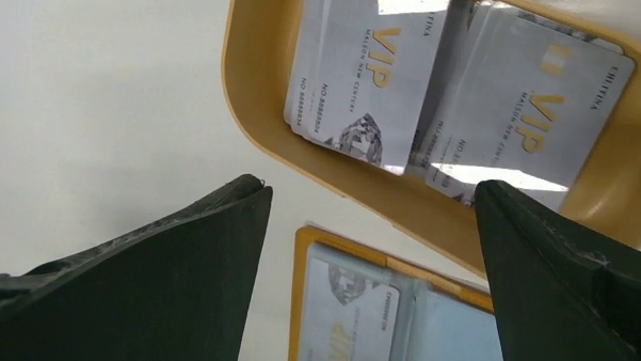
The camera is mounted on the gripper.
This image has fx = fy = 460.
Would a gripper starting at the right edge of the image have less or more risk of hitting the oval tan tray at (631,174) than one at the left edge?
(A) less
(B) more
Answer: B
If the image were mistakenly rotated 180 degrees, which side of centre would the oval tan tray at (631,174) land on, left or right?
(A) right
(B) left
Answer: B
